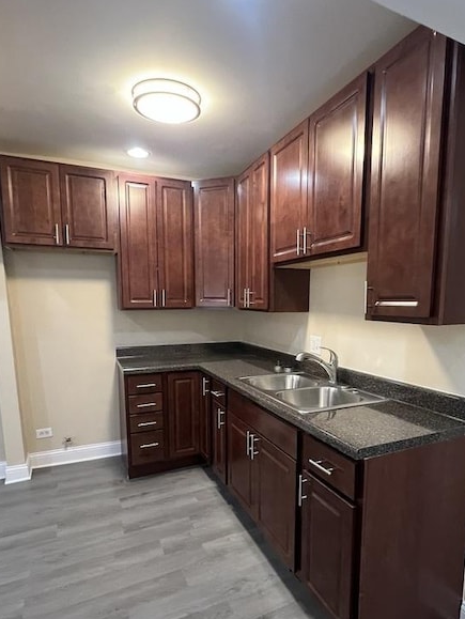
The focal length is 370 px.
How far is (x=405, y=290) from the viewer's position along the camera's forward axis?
1443 millimetres

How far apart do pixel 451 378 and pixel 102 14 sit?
2.07 m

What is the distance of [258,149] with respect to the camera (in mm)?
2861

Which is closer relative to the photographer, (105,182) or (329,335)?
(329,335)

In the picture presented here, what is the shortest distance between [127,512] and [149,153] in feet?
8.68

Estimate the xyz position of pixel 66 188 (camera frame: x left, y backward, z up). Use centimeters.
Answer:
(123, -295, 88)

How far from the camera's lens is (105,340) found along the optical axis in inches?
134

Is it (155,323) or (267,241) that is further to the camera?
(155,323)

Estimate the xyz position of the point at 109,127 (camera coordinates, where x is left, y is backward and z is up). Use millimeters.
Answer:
(777, -2552, 1138)

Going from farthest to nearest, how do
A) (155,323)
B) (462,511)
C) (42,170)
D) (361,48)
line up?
(155,323) → (42,170) → (361,48) → (462,511)

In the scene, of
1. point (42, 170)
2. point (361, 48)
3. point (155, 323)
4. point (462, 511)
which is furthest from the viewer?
point (155, 323)

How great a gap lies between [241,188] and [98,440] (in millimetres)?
2578

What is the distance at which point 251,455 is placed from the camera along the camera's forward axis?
2.08m

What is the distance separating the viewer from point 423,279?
137 centimetres

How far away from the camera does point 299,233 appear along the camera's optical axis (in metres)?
2.18

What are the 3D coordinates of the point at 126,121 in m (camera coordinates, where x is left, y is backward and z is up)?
(0.64, -2.45, 1.13)

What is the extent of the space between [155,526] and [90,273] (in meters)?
2.17

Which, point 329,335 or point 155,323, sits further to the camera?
point 155,323

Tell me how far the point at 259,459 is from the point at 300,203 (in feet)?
4.89

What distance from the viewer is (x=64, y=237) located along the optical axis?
2.92 meters

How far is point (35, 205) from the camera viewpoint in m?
2.87

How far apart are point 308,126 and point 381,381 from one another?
1.47m

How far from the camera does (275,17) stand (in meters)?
1.55
